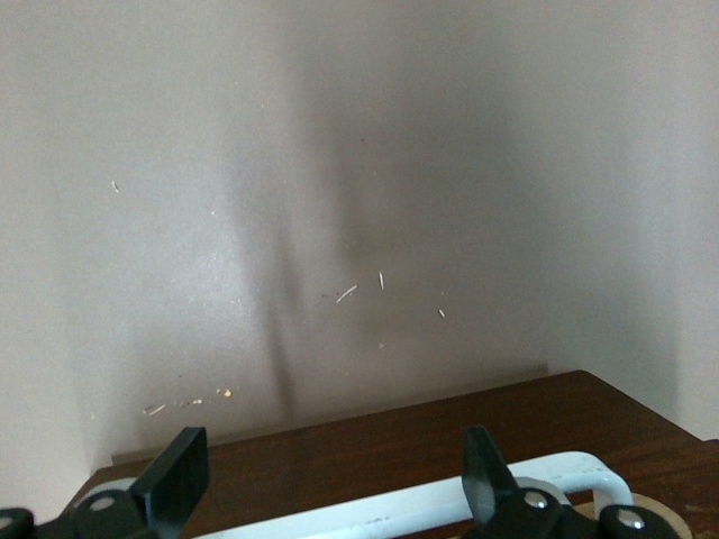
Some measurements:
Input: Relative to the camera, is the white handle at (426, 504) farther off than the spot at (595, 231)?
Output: no
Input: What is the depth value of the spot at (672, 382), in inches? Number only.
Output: 12.9
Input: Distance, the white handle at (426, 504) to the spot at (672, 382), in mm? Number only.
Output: 279
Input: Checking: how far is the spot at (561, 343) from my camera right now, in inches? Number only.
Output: 12.1
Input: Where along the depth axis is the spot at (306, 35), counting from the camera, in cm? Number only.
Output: 25.0
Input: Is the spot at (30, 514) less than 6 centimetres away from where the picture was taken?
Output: no
